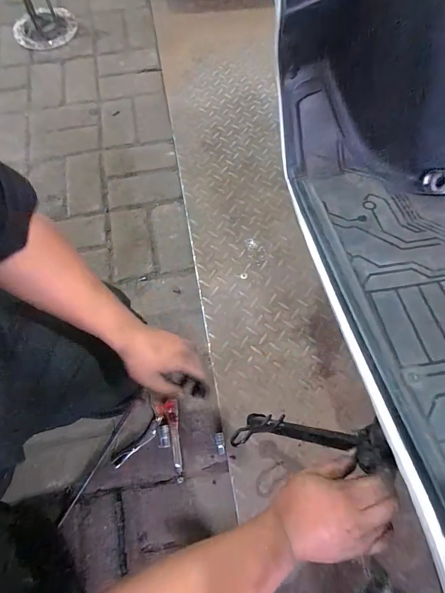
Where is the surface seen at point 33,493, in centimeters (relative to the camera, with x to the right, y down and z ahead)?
(-35.3, 36.8, 60.0)

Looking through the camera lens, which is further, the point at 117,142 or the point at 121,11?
the point at 121,11

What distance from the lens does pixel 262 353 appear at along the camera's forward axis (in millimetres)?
699

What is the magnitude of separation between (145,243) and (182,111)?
1.473ft

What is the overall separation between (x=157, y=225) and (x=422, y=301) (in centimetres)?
64.6

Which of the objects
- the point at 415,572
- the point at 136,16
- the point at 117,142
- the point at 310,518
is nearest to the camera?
the point at 310,518

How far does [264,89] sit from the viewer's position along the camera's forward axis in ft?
3.198

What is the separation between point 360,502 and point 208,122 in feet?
3.171

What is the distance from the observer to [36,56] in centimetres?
107.7

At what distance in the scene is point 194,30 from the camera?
109.2 cm

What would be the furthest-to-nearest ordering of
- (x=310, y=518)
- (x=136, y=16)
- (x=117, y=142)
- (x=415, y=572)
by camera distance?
1. (x=136, y=16)
2. (x=117, y=142)
3. (x=415, y=572)
4. (x=310, y=518)

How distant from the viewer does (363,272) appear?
354 mm

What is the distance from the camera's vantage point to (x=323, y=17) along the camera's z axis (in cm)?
33.1

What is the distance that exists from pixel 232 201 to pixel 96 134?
47.7 cm

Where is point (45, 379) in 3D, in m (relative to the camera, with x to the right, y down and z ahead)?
(-0.254, 0.119, 0.460)

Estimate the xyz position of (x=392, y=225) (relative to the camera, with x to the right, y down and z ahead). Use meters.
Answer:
(0.201, -0.084, 0.379)

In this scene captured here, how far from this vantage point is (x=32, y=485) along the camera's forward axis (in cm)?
60.2

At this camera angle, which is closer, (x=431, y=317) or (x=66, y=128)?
(x=431, y=317)

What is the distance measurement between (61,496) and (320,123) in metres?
0.770

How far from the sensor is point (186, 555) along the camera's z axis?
0.993ft

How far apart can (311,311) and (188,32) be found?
1.051 m

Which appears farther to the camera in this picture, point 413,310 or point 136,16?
point 136,16

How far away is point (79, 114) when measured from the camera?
98.1 cm
